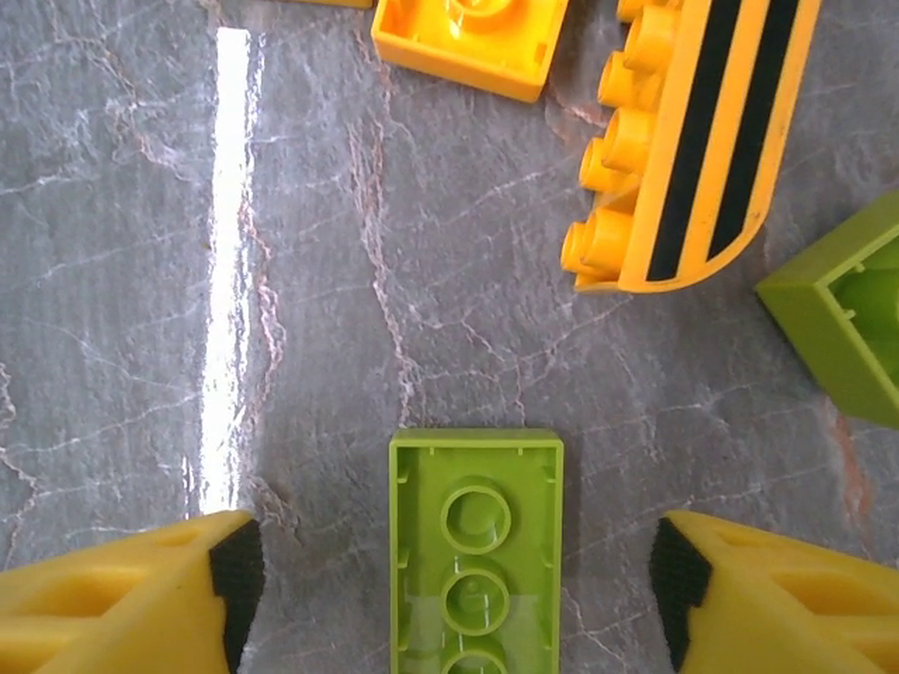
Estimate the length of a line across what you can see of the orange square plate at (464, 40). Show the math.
True size ≈ 3.2 cm
Edge pixels: (377, 51), (554, 51)
Size in the image = 554 − 377 = 177 px
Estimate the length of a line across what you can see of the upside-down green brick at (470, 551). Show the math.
True size ≈ 3.1 cm
Edge pixels: (391, 551), (559, 551)
Size in the image = 559 − 391 = 168 px
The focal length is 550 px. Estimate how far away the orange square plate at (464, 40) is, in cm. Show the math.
Distance = focal length × true size ÷ size in the image = 550 × 3.2 ÷ 177 = 9.9 cm
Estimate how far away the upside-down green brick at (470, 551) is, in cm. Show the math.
Distance = focal length × true size ÷ size in the image = 550 × 3.1 ÷ 168 = 10.1 cm
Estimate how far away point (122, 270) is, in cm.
11.1
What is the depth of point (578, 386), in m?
0.113
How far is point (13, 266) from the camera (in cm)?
11.1
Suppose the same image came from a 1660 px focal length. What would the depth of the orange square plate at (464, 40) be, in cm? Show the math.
Distance = focal length × true size ÷ size in the image = 1660 × 3.2 ÷ 177 = 30.0 cm
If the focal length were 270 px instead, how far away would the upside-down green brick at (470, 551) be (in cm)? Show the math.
Distance = focal length × true size ÷ size in the image = 270 × 3.1 ÷ 168 = 5.0 cm
